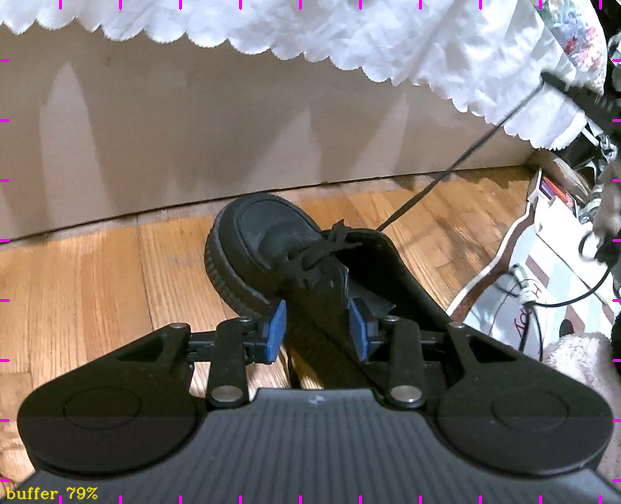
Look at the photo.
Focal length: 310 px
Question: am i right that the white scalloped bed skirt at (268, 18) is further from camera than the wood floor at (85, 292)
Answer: no

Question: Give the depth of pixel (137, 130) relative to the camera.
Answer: 0.232m from the camera.

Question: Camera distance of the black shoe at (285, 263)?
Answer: 0.216m or so.

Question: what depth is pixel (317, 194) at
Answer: Looks like 0.411m.

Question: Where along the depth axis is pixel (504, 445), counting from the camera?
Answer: That's 0.042m.

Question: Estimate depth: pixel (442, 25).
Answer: Maybe 0.252m.

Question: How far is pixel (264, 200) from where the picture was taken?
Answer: Estimated at 0.272m.

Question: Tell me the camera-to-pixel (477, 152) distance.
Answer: That's 0.571m.

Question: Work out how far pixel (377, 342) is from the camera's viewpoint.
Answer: That's 0.099m.

